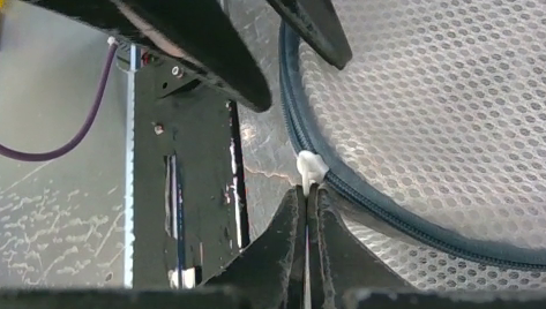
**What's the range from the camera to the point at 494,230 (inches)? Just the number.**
4.8

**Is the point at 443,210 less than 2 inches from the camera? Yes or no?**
No.

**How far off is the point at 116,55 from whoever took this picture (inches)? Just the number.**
21.1

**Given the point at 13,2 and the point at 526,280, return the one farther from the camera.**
point at 13,2

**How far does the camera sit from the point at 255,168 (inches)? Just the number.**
14.7

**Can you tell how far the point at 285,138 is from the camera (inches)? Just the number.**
14.3

